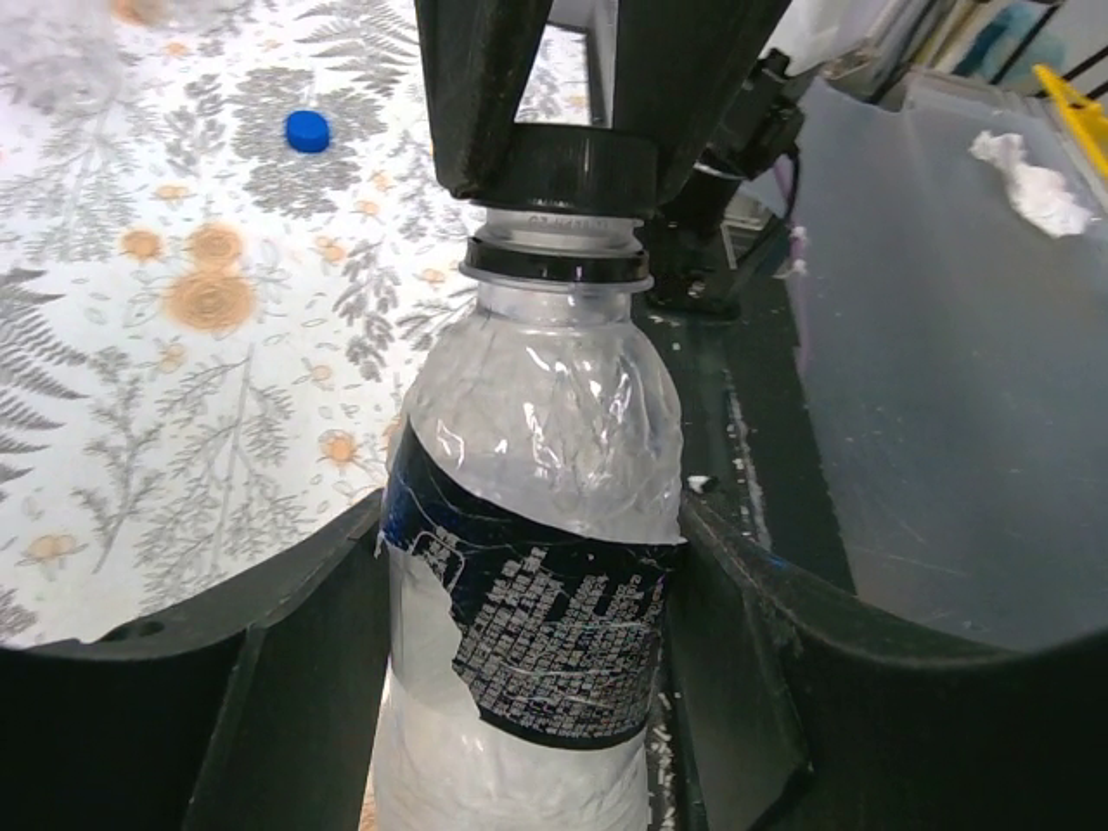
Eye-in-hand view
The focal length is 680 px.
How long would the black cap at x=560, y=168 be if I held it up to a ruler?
about 23 millimeters

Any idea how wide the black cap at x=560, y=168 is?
about 12 millimeters

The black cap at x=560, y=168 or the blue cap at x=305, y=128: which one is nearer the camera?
the black cap

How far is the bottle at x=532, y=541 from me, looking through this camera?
about 100 millimeters

